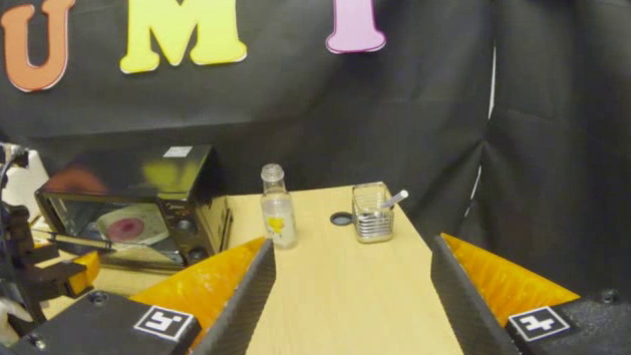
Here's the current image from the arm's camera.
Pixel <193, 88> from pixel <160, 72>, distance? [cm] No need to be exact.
About 10 cm
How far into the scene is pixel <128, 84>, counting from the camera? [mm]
About 687 mm
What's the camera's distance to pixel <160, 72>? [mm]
About 713 mm
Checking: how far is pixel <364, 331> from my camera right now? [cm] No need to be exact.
About 42 cm
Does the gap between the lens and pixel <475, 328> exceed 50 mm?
Yep
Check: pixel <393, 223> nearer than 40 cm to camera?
Nope
